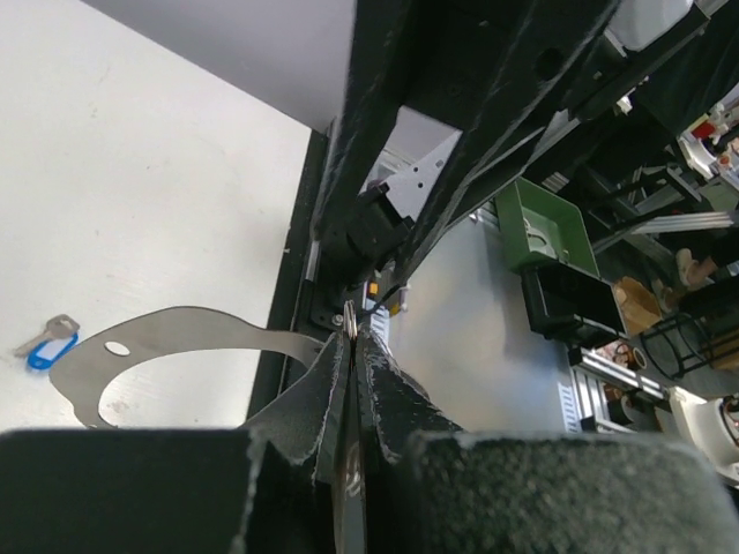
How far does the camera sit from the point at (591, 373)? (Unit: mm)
Roughly 878 millimeters.
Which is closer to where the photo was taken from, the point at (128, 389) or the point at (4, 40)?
The point at (128, 389).
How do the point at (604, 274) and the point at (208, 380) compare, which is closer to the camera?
The point at (208, 380).
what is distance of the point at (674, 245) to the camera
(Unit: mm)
Roughly 3082 millimeters.
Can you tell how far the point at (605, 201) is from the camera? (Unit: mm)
Roughly 1914 millimeters.
